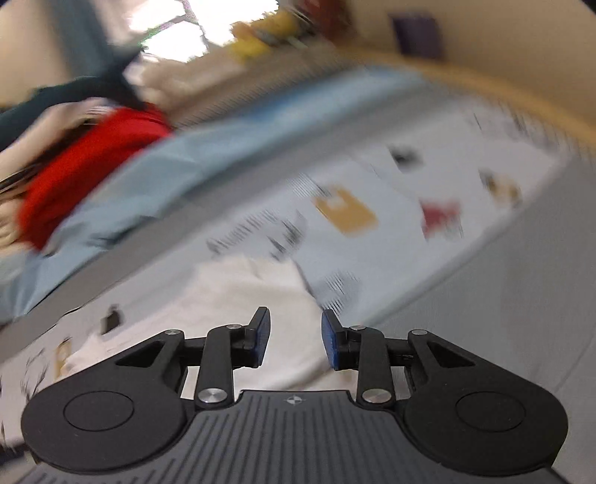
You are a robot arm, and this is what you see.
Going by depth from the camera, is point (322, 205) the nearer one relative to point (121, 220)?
yes

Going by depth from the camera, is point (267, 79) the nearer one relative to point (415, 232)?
no

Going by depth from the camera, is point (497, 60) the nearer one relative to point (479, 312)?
no

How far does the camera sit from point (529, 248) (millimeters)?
about 265mm

